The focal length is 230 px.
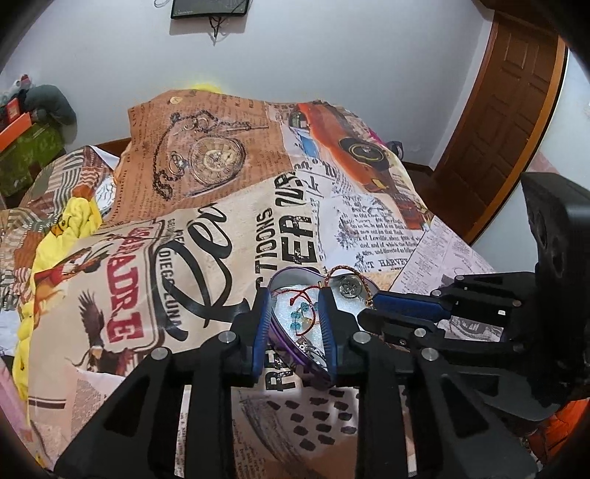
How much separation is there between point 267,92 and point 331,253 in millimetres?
1271

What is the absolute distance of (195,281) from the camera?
0.210m

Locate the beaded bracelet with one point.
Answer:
[304,318]

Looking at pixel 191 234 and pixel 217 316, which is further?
pixel 191 234

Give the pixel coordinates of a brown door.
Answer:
[509,122]

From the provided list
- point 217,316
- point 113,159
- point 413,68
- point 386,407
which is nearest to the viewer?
point 386,407

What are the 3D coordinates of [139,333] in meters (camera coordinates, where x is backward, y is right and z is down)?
(-0.155, -0.139, 0.086)

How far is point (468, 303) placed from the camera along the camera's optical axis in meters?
0.113

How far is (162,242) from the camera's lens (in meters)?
0.217

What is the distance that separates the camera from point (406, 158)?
184.5 centimetres

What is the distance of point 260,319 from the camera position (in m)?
0.095

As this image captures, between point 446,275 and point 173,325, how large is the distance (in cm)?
32.7

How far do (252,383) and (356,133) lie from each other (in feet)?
2.383

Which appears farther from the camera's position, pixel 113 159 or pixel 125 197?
pixel 113 159

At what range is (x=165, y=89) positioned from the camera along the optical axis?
0.918m

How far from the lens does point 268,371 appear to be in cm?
15.3

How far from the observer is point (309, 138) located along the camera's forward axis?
586 mm

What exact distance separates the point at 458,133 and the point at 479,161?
340 mm

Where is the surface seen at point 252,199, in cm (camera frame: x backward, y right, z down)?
(-31.0, -6.0, -5.2)
